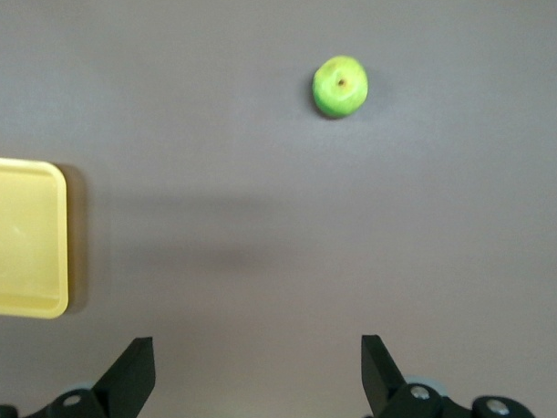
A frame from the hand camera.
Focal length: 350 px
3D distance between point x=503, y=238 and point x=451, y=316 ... 16 cm
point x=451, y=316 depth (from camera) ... 60 cm
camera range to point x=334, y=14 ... 53 cm
